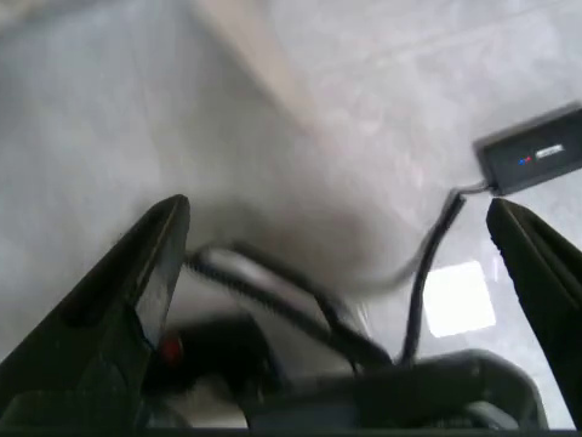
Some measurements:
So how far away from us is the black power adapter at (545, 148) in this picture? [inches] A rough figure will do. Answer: About 26 inches.
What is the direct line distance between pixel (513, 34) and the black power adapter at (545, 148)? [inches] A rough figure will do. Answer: About 9 inches.
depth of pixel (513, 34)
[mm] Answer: About 716 millimeters.
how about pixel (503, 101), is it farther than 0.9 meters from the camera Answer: No.
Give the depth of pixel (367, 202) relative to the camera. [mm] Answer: About 740 millimeters.
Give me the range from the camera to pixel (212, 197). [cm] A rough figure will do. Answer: About 79 centimeters.
